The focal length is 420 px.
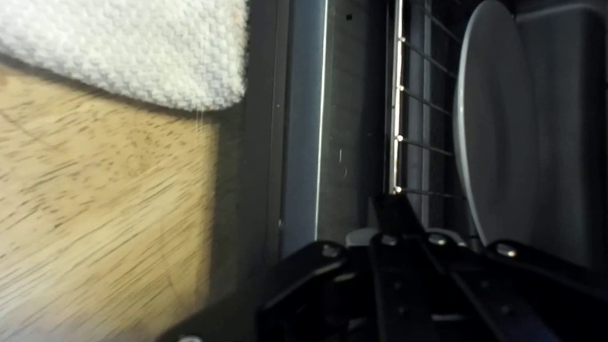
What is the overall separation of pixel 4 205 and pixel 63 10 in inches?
2.86

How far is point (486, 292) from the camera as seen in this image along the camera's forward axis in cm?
9.4

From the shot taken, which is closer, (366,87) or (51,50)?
(51,50)

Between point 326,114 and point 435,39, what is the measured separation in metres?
0.134

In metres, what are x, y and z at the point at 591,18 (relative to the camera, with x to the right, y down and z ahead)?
(0.224, -0.119, 0.322)

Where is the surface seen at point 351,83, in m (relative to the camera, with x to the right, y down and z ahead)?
(0.031, -0.057, 0.272)

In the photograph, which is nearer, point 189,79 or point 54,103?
point 54,103

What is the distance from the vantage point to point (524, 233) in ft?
0.928

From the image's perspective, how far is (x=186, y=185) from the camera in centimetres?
20.4

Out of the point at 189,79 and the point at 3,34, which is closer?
the point at 3,34

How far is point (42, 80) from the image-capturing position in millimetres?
159

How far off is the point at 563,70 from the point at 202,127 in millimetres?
294

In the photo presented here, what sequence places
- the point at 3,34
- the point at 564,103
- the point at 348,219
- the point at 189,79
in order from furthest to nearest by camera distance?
the point at 564,103, the point at 348,219, the point at 189,79, the point at 3,34

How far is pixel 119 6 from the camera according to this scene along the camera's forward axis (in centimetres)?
16.6

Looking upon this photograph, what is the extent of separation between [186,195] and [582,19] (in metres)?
0.329

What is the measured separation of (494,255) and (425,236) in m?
0.021

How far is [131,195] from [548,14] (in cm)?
34.5

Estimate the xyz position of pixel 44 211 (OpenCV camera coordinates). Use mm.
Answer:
(-97, 15, 159)

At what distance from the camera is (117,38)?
16.5cm

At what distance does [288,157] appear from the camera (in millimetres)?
212

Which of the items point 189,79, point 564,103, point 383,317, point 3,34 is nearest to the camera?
point 383,317

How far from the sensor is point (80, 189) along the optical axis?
0.553 feet

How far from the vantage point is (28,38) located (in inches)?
5.66
